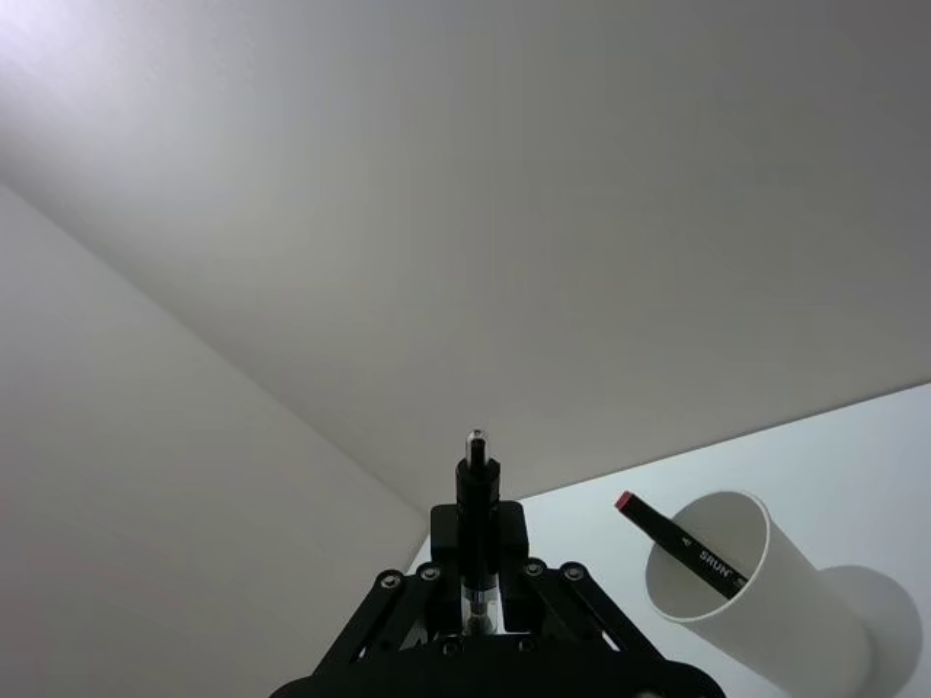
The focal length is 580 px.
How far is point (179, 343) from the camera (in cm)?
94.8
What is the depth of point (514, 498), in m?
0.878
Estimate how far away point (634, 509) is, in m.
0.369
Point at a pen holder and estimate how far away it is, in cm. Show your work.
Pixel: (787, 628)
Edges: (733, 656), (798, 549)
Apparent size = √((798 − 733)² + (656 − 549)²) = 125 px
True size ≈ 7.0 cm
Depth = focal length × true size ÷ apparent size = 580 × 7.0 ÷ 125 = 32.5 cm
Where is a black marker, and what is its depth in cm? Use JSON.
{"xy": [690, 551], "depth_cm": 35.6}
